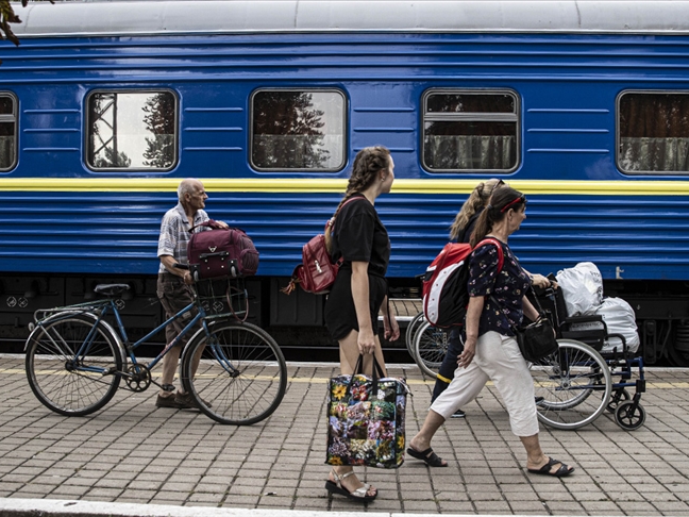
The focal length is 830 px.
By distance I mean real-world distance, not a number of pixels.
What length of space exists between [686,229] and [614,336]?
2576mm

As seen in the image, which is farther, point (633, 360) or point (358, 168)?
point (633, 360)

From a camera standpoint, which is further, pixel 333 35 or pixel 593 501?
pixel 333 35

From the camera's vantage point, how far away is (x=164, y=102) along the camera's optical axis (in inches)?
321

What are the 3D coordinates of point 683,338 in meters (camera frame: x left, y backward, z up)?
(-3.29, -8.12, -0.78)

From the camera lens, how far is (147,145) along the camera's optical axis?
26.9 feet

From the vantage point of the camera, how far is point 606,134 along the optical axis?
25.9 feet

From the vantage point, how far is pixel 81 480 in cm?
438

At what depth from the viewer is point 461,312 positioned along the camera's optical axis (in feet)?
15.9

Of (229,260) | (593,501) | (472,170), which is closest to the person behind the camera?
(593,501)

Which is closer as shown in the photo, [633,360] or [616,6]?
[633,360]

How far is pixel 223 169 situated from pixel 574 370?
396 cm

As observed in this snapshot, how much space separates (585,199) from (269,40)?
3368mm

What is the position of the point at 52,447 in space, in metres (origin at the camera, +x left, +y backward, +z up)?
(1.77, -5.00, -1.14)

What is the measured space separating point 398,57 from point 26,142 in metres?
3.78

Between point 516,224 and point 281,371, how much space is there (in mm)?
1901

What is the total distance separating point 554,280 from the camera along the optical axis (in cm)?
582

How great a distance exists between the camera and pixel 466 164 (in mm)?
7940

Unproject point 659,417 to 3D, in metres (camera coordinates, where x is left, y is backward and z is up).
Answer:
(-2.22, -5.90, -1.12)

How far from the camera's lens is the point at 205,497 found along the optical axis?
418 cm

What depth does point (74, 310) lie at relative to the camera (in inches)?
232

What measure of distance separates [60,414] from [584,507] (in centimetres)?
362

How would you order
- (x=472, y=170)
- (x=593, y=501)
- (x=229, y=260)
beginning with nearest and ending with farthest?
(x=593, y=501) < (x=229, y=260) < (x=472, y=170)
